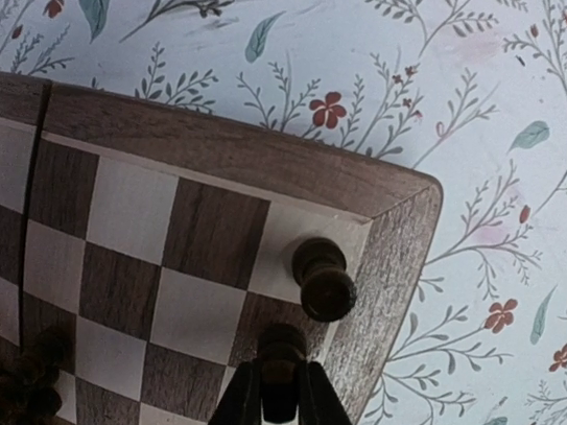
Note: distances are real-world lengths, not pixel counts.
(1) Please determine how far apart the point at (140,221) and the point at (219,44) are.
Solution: 7.4 centimetres or so.
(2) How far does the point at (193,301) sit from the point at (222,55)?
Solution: 9.2 centimetres or so.
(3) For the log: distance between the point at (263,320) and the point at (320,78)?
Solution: They're about 9.0 centimetres apart.
